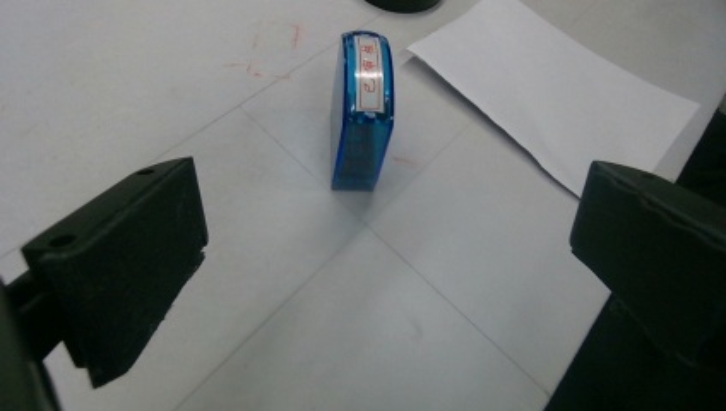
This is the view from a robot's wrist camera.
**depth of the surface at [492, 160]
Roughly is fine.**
197mm.

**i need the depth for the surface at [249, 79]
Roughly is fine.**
198mm.

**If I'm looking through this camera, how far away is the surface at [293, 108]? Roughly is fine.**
194mm.

